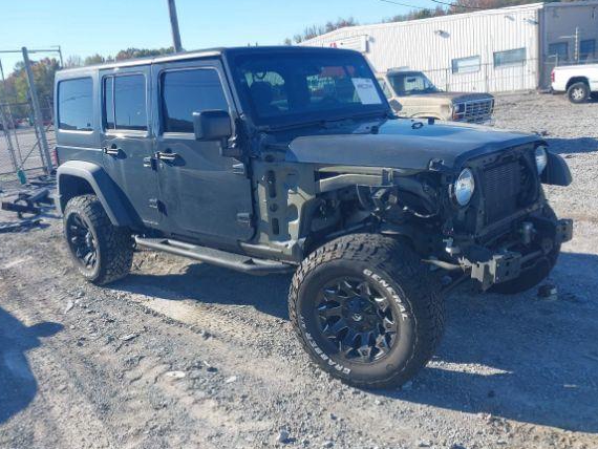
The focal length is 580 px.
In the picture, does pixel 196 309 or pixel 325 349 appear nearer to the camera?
pixel 325 349

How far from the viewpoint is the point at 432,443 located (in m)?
3.19

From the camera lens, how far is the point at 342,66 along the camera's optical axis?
5.21 metres

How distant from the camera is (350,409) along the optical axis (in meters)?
3.57

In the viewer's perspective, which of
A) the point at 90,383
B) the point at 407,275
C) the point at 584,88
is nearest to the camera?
the point at 407,275

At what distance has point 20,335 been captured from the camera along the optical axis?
496 cm

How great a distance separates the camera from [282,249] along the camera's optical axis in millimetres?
4238

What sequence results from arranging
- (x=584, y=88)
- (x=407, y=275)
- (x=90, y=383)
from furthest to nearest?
(x=584, y=88)
(x=90, y=383)
(x=407, y=275)

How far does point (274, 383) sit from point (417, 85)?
35.8ft

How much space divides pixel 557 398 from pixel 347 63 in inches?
128

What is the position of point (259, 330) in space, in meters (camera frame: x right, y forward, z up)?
(-0.32, 4.71, -0.87)

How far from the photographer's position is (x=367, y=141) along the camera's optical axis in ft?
12.5

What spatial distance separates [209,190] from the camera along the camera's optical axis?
4.60 m

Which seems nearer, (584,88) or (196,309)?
(196,309)

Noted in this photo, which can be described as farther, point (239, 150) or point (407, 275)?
point (239, 150)

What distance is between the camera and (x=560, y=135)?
548 inches

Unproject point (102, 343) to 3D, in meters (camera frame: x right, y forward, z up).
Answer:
(-1.61, 4.69, -0.97)

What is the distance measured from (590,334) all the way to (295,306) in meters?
2.17

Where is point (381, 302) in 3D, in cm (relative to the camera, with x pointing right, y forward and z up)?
(51, 360, -48)

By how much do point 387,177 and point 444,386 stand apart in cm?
140

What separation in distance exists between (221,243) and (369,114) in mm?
1725

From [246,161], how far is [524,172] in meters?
2.01

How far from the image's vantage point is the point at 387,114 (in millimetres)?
5252
